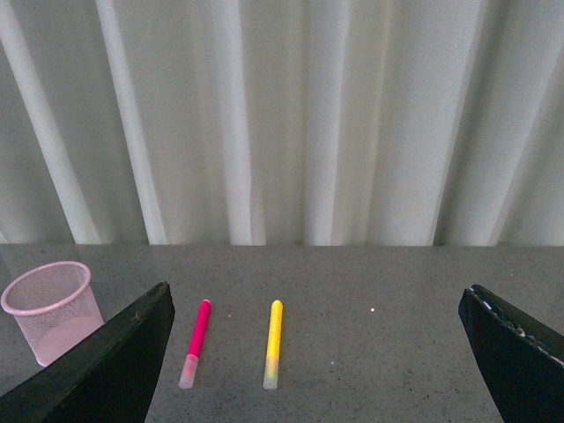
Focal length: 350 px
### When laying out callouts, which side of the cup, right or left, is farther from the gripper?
left

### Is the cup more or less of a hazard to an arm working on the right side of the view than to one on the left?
less

